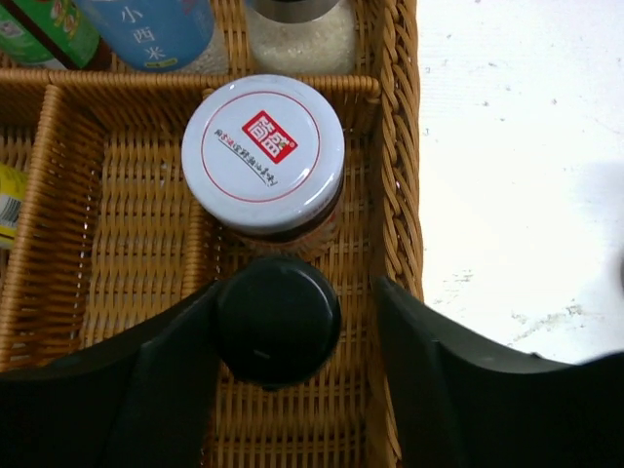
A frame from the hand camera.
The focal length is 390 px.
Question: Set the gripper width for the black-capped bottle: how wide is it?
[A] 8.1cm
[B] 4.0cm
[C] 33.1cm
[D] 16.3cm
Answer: B

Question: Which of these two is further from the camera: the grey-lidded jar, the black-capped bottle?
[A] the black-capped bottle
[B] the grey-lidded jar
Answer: B

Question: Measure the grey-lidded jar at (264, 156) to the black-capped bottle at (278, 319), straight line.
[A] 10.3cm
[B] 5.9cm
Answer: B

